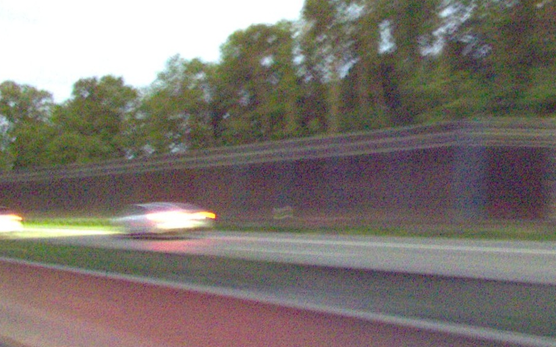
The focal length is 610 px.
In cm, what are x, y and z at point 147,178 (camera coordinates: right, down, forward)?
(-910, 40, 4511)

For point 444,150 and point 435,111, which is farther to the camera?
point 435,111

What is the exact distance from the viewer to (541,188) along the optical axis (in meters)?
24.6

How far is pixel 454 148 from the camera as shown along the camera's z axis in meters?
25.5

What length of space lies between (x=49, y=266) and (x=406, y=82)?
6229cm

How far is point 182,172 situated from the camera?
41.8 metres

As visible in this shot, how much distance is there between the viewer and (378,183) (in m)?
28.8

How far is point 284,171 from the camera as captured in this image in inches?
1346

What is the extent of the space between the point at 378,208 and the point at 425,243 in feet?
22.0

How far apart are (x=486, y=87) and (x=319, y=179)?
3271 cm

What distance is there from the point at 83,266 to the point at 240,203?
28.2 meters

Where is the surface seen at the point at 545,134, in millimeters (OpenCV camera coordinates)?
(11466, -1660, 24862)

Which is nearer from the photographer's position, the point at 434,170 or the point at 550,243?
the point at 550,243

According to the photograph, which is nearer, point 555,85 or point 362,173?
point 362,173

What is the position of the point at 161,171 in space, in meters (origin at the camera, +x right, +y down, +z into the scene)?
(-7.87, -0.12, 43.86)

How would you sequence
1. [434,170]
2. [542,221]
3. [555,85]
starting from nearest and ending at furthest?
[542,221] → [434,170] → [555,85]

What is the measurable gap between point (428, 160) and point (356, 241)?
5.28m

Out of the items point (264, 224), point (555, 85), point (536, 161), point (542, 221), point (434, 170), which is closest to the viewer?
point (542, 221)

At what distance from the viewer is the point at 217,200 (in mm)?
38768

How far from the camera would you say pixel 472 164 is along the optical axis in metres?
24.9

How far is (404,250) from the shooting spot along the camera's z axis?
1854 centimetres

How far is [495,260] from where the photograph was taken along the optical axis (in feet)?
48.1

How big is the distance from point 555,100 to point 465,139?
28.8 m
